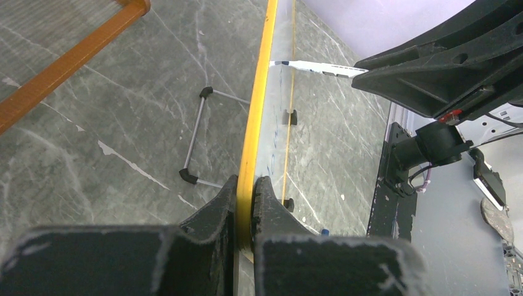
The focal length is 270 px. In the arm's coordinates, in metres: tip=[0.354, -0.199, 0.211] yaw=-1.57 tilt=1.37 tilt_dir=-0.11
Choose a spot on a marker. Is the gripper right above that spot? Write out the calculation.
Marker: pixel (333, 70)
Spot straight below the gripper: (168, 230)
Gap right in the picture ≈ 0.079 m
Gap up in the picture ≈ 0.117 m
Picture right, in the arm's axes = (cos(yaw), sin(yaw)) = (cos(-1.57), sin(-1.57)) = (0.001, -1.000)
Picture up, in the arm's axes = (-sin(yaw), cos(yaw)) = (1.000, 0.001)
Move = gap right × picture right + gap up × picture up = 0.079 × (0.001, -1.000) + 0.117 × (1.000, 0.001) = (0.117, -0.079) m
Goal = tip + move = (0.354, -0.199) + (0.117, -0.079) = (0.471, -0.278) m
Length of the move = √(0.117² + (-0.079)²) = 0.141 m
Lined up (within 0.02 m)? 0.141 ≥ 0.02, so no
